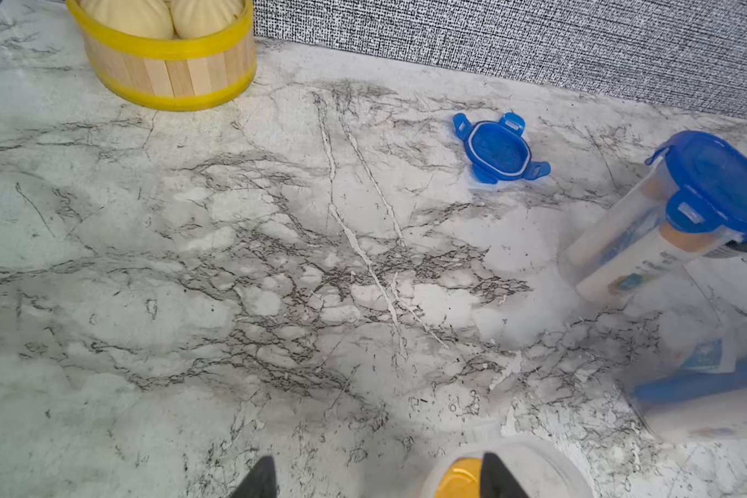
Operator: Horizontal and vertical move so the jaws point at the blue lid located at (x=728, y=195)?
A: right by 25 centimetres, up by 1 centimetre
B: left by 25 centimetres, up by 1 centimetre
Robot: A: right by 25 centimetres, up by 1 centimetre
Operator: Question for the scene: gripper goes 40 centimetres ahead in its facing direction — is the blue lid located at (x=728, y=195) still beyond it?
A: Yes
B: No
Robot: B: No
